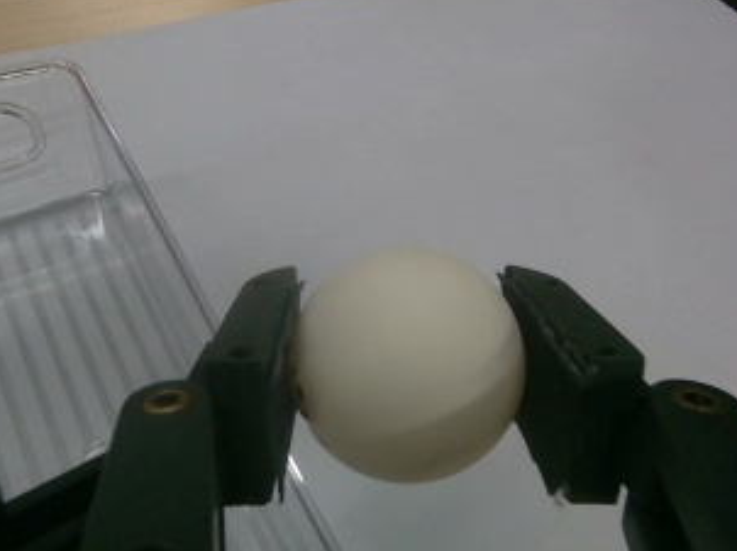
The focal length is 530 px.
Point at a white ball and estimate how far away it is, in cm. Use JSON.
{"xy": [408, 357], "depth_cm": 7.9}
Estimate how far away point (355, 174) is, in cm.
30.2
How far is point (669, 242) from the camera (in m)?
0.320
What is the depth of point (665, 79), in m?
0.414
